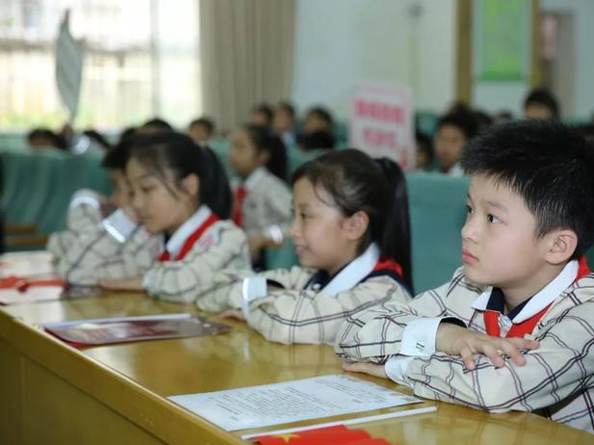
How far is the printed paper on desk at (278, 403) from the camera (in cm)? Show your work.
Edges: (169, 397), (418, 401)
True span ≈ 35.5 cm
Span in pixels = √((418 - 169)² + (401 - 397)²) = 249 px
Focal length ≈ 1340 px
Depth = focal length · true span / span in pixels = 1340 · 35.5 / 249 = 191.0 cm
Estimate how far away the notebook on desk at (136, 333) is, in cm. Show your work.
Edges: (52, 335), (220, 323)
True span ≈ 31.0 cm
Span in pixels = √((220 - 52)² + (335 - 323)²) = 168 px
Depth = focal length · true span / span in pixels = 1340 · 31.0 / 168 = 247.3 cm
